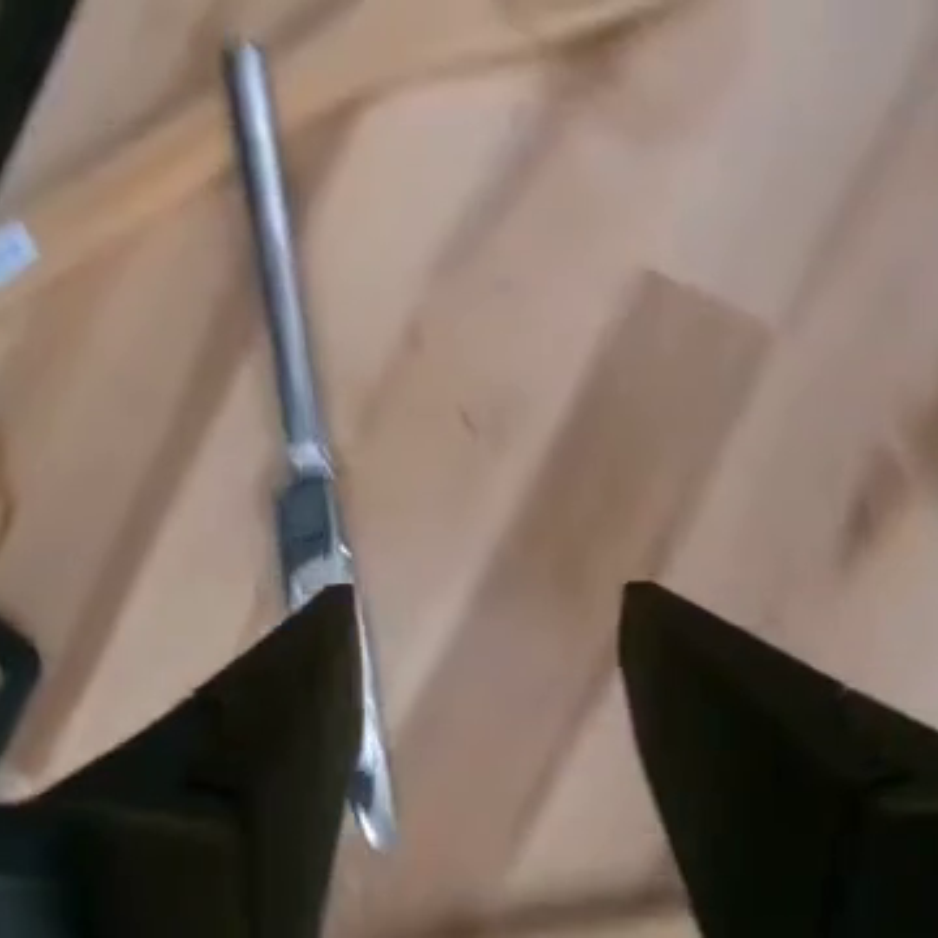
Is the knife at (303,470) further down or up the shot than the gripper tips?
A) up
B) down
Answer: A)
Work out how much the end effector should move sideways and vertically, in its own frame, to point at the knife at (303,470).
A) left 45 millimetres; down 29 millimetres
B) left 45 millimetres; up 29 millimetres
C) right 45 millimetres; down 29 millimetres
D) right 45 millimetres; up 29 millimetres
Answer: A)
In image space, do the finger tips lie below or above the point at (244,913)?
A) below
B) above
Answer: B)
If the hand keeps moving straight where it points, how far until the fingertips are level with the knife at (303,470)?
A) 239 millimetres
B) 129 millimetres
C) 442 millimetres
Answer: B)
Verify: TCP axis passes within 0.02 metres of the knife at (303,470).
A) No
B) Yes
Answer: A)
